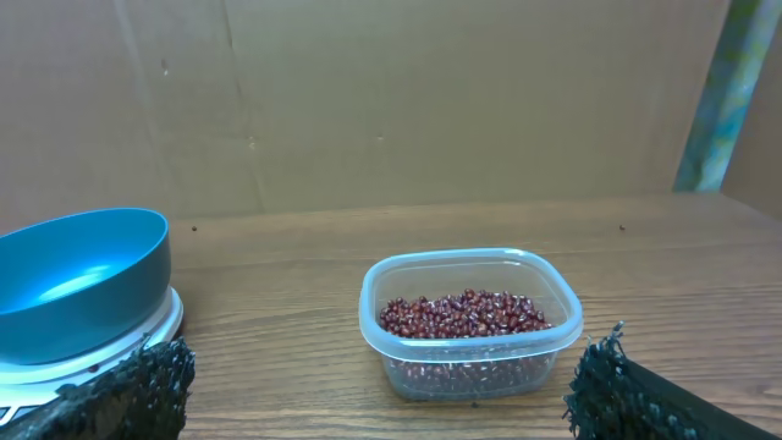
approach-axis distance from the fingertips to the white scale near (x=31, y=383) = 15 cm
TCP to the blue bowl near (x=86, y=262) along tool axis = 27 cm
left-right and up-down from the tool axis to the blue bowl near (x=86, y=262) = Left by 31 cm / down by 14 cm
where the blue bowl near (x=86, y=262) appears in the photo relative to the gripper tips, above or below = Above
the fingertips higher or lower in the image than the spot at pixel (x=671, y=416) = Higher
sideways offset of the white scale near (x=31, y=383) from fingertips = Left by 27 cm
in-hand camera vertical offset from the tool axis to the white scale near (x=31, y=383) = Down by 17 cm
